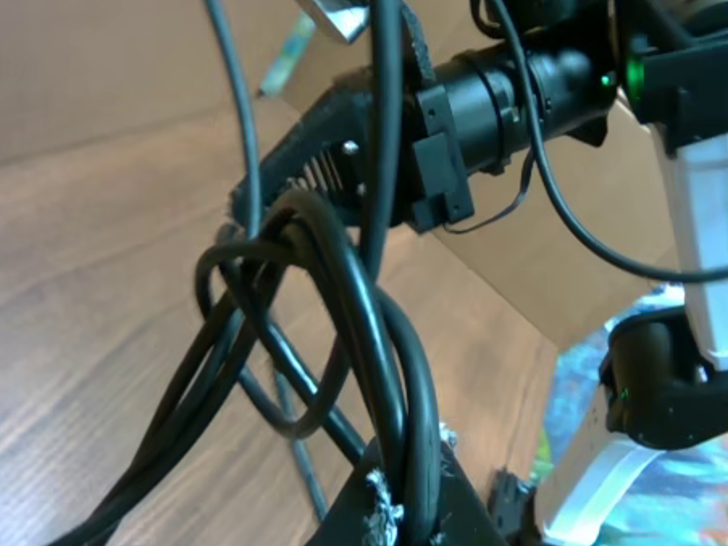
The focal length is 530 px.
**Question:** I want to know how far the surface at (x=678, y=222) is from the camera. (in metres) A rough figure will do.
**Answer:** 0.29 metres, roughly.

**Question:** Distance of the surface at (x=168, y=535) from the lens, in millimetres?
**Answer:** 500 millimetres or so.

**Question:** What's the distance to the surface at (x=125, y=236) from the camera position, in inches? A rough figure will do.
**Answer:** Around 27 inches.

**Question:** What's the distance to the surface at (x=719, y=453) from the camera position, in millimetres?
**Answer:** I'd estimate 1023 millimetres.

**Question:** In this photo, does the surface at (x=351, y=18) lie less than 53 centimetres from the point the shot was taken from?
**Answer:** yes

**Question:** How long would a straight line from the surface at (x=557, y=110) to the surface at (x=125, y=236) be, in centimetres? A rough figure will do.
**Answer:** I'd say 59 centimetres.

